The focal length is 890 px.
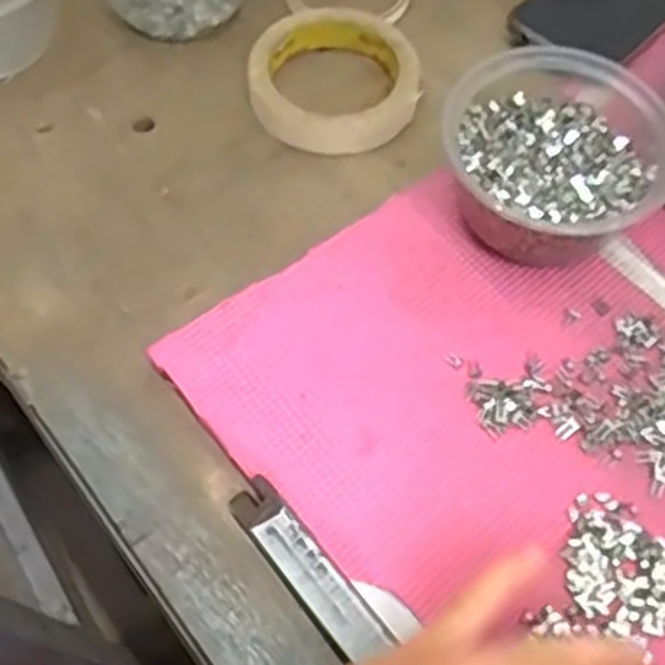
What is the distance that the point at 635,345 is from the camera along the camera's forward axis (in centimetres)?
44.1

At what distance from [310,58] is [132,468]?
0.917 feet

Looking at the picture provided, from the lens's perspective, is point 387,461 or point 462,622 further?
point 387,461

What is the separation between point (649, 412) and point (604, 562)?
0.263ft

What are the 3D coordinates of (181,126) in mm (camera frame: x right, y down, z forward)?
(-87, -119, 515)

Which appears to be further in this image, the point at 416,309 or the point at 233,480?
the point at 416,309

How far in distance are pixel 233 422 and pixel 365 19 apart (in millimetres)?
273

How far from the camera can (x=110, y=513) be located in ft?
1.30

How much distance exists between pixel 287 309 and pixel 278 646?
0.533 ft

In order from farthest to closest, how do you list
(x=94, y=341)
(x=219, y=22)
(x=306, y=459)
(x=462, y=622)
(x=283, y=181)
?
(x=219, y=22) → (x=283, y=181) → (x=94, y=341) → (x=306, y=459) → (x=462, y=622)

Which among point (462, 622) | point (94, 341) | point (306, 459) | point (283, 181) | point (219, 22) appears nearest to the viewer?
point (462, 622)

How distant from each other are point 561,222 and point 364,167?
0.14 m

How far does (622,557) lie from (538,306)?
0.13 m

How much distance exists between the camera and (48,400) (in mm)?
430

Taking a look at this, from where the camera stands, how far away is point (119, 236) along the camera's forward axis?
0.47 metres

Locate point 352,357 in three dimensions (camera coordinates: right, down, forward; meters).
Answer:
(0.010, 0.012, 0.434)

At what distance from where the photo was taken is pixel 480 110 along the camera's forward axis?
0.46 meters

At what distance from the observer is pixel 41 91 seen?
527 millimetres

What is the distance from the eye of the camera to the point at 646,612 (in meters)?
0.37

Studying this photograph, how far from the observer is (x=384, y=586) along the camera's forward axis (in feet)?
1.24

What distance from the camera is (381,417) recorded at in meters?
0.42

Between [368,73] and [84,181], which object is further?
[368,73]

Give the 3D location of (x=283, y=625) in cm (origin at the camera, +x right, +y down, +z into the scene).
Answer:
(-2.1, 12.5, 37.6)
